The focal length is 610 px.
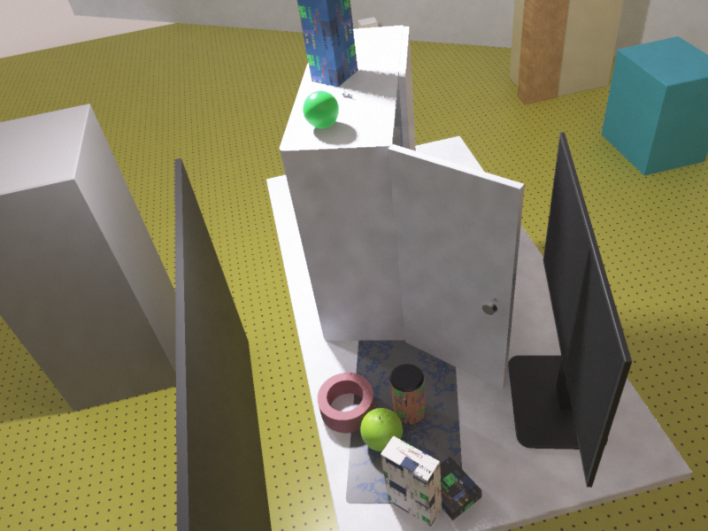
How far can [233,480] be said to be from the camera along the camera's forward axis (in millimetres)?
1451

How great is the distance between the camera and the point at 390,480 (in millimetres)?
1054

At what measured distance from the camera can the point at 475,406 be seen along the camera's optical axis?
1250 mm

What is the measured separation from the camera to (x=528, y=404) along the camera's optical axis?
4.026ft

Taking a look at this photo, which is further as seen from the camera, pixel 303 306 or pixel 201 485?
pixel 303 306

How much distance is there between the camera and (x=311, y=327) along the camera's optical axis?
146.0 centimetres

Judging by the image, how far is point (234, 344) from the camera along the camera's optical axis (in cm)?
202.6

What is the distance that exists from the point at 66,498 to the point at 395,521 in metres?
1.416

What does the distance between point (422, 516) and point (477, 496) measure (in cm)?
10.6

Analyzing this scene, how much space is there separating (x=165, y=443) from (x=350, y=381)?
3.746ft

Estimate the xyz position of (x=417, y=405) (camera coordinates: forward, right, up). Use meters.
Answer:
(1.191, 0.124, -0.275)

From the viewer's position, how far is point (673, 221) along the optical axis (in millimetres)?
2648

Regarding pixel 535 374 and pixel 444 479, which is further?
pixel 535 374

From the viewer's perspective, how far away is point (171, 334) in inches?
91.59

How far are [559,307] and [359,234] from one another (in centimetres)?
40.2

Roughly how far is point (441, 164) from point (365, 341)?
0.554 meters

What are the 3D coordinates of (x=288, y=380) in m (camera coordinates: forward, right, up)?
(2.265, -0.246, -0.430)

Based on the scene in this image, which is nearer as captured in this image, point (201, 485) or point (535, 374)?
point (201, 485)

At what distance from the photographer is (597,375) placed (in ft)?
2.840

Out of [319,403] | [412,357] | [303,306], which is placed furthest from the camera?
[303,306]

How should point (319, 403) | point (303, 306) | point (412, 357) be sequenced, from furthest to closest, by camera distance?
point (303, 306)
point (412, 357)
point (319, 403)

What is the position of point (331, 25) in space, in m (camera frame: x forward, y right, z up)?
(1.136, -0.042, 0.449)

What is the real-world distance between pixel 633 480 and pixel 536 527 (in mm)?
774
